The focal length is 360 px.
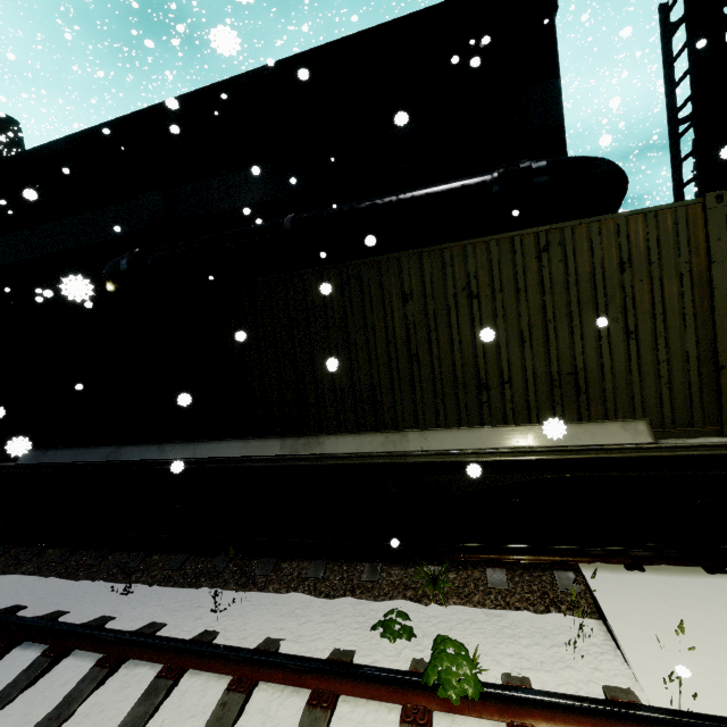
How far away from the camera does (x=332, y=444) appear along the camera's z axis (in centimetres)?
512

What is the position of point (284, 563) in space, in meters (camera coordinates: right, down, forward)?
(-1.13, 2.87, 5.21)

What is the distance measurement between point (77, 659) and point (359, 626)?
9.72 ft

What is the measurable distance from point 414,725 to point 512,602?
1.86 m

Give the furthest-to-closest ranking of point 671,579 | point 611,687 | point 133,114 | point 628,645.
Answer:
point 133,114 → point 671,579 → point 628,645 → point 611,687

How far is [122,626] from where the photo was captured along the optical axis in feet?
13.8

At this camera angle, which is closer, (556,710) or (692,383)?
(556,710)

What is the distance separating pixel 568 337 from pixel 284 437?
404 cm

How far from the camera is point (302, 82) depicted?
31.8 ft

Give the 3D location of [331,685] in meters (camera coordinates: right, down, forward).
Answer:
(-0.27, 2.71, 3.06)

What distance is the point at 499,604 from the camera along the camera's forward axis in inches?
159

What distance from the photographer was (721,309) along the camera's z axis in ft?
12.9

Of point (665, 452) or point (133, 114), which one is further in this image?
point (133, 114)

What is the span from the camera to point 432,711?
2793 millimetres

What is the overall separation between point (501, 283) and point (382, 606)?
13.5 feet

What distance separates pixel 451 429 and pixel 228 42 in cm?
425

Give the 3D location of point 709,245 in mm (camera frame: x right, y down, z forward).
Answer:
(3726, -1267, 3916)

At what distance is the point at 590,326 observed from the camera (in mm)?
4328

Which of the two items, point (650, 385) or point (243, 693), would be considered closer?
point (243, 693)

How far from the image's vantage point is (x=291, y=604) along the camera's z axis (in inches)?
174

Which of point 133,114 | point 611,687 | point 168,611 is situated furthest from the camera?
point 133,114

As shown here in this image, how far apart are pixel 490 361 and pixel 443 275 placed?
1264 millimetres

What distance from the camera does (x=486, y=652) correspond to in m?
3.36
